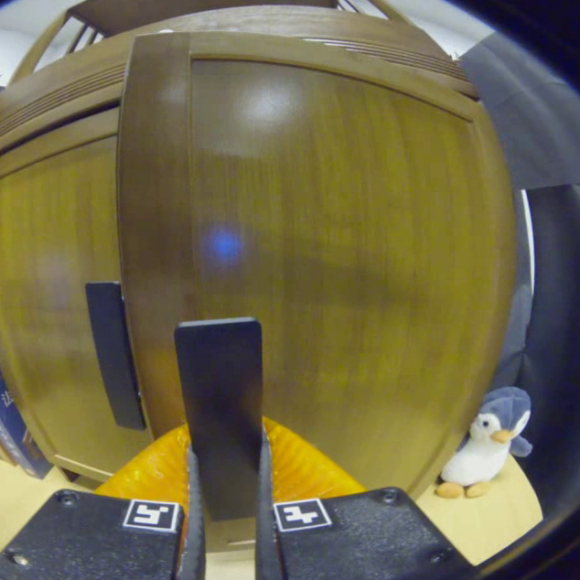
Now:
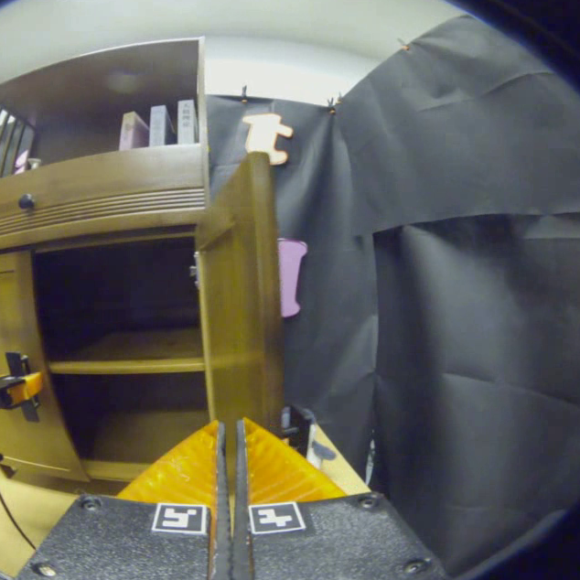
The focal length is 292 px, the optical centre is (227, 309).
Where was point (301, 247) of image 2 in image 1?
hidden
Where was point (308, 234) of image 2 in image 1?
hidden
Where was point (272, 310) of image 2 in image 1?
moved
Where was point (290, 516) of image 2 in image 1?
on the gripper
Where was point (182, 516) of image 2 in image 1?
on the gripper
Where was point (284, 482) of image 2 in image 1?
on the gripper
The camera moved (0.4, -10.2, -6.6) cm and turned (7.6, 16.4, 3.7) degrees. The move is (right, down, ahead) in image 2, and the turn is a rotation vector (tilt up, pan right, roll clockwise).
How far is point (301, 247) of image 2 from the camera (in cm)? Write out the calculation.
Same point in image 1: hidden, so can't triangulate
Estimated depth ≈ 89.9 cm
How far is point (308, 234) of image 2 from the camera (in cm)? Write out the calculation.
Same point in image 1: hidden, so can't triangulate
Estimated depth ≈ 93.8 cm
